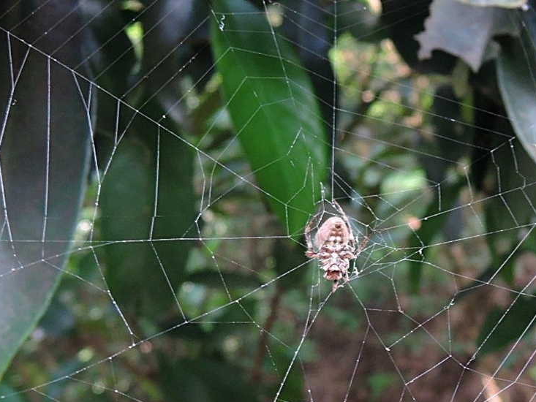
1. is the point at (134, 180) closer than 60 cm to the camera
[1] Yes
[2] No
1
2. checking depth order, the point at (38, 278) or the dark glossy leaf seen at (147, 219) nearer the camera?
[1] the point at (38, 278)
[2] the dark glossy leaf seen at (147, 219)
1
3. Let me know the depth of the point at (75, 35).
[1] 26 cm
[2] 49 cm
1
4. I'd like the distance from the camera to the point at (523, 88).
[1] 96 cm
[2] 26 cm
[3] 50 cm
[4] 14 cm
2
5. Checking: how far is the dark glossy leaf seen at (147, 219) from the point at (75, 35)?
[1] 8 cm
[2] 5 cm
1
